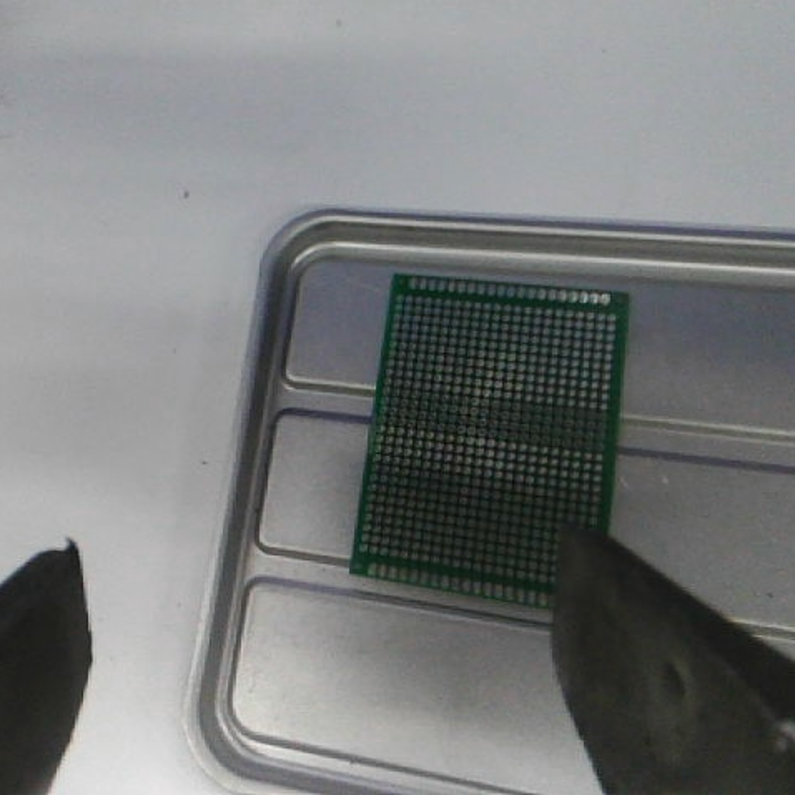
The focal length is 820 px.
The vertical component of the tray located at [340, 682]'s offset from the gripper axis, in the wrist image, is 7.0 cm down.
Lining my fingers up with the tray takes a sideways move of 0.5 cm to the right.
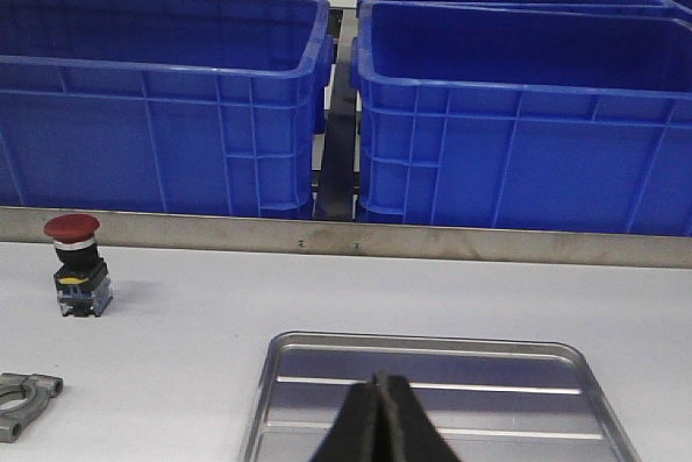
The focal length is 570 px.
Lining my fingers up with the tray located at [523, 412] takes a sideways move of 10.0 cm to the right.
